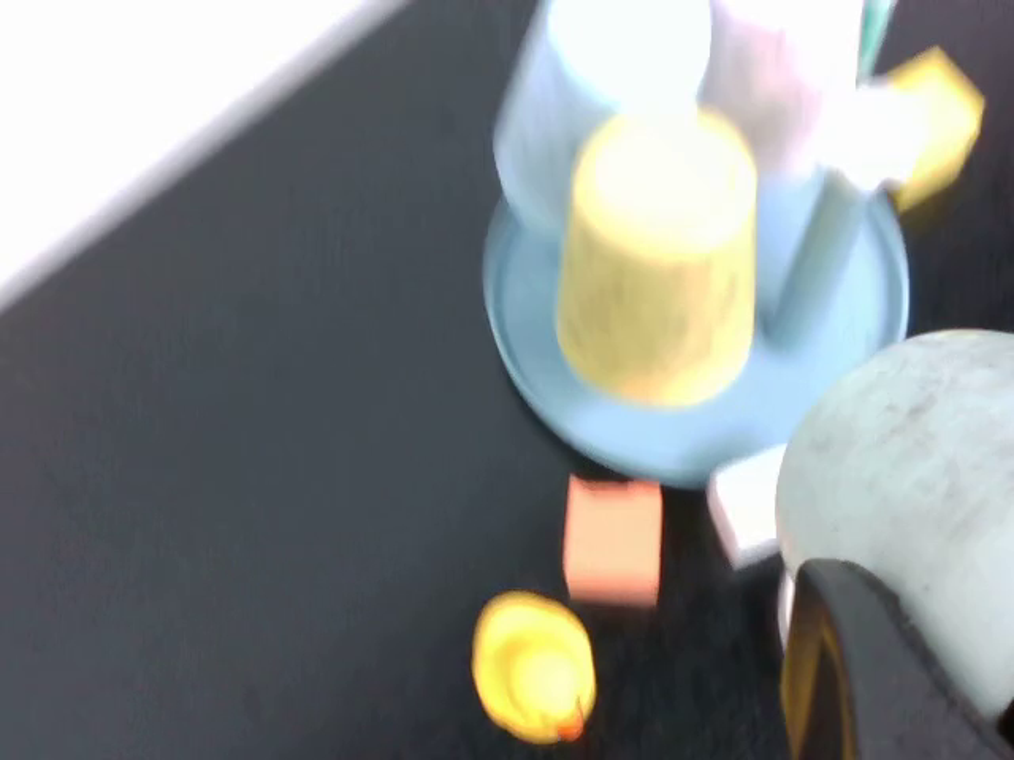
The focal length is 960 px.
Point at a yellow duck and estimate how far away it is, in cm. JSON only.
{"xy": [533, 668], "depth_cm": 38.5}
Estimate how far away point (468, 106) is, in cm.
57.6
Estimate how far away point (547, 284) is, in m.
0.510
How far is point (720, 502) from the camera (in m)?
0.423
